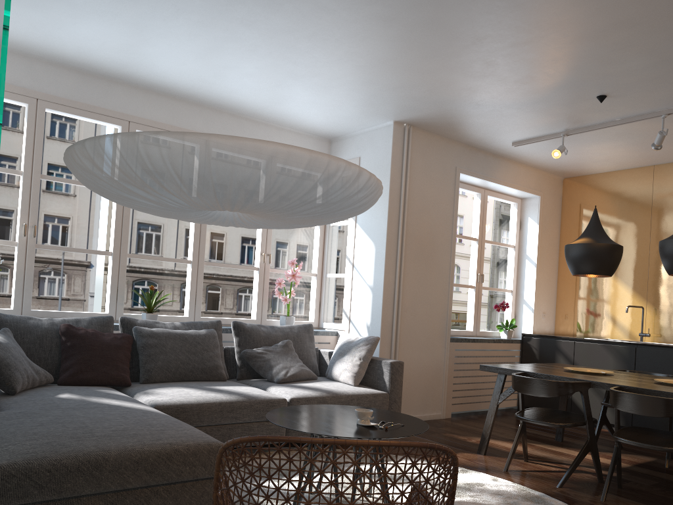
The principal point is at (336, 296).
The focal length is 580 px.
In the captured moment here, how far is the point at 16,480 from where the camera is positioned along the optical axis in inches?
83.0

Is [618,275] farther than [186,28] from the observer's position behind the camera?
Yes

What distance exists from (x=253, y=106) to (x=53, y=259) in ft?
178

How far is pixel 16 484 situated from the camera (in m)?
2.11

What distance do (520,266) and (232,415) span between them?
443cm

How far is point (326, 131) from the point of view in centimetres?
580

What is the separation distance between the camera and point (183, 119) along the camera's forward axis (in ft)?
16.7

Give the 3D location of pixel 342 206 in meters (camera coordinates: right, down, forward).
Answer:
(0.02, -0.40, 2.59)

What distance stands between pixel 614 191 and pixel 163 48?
5046 mm

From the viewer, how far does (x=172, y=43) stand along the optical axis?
157 inches

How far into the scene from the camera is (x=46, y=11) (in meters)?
3.65

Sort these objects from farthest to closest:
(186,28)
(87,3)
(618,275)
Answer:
(618,275) → (186,28) → (87,3)

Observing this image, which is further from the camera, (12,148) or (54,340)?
(12,148)

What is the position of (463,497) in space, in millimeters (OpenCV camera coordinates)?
(729, 1152, 3330)

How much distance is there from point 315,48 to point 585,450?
321 cm

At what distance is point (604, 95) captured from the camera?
4419mm

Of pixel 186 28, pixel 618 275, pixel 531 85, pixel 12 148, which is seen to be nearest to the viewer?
pixel 186 28

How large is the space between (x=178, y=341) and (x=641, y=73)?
3770 mm

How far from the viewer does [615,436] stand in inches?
136

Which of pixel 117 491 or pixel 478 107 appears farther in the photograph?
pixel 478 107

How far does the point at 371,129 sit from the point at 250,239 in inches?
1951

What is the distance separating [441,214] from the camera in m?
5.76

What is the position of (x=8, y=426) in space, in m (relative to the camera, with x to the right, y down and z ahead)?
(-1.44, 0.57, 2.56)
